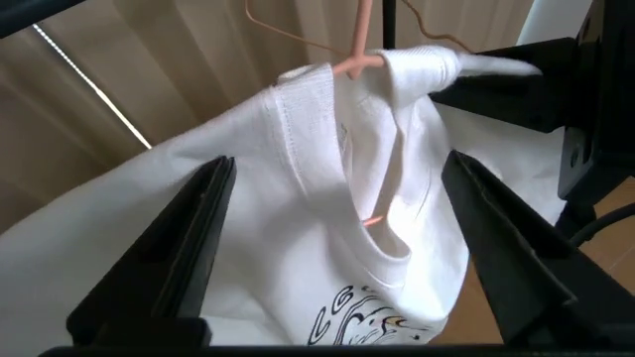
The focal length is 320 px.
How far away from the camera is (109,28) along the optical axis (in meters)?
0.532

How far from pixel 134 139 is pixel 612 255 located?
1.545 m

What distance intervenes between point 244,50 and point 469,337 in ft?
3.670

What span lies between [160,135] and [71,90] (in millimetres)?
184

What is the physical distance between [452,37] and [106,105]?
1024mm

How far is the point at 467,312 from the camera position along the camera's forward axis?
112.2 centimetres

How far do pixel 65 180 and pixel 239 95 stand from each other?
1.319 ft

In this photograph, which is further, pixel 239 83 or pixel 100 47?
pixel 239 83

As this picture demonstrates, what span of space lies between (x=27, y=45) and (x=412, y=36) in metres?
0.890

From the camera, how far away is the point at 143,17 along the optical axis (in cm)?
55.4

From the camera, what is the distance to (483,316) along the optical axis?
1.105 m

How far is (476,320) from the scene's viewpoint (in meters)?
1.103

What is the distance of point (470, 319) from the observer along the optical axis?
1108 mm

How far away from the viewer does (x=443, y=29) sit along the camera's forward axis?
102.3cm

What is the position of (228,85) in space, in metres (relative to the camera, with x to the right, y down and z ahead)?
(-0.195, -0.208, 0.729)

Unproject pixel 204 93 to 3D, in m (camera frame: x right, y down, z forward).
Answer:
(-0.248, -0.190, 0.728)

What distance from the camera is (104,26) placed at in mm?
525

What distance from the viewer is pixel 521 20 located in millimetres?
1275

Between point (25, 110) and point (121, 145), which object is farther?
point (121, 145)

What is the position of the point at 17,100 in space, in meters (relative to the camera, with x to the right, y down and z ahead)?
(-0.479, -0.124, 0.517)
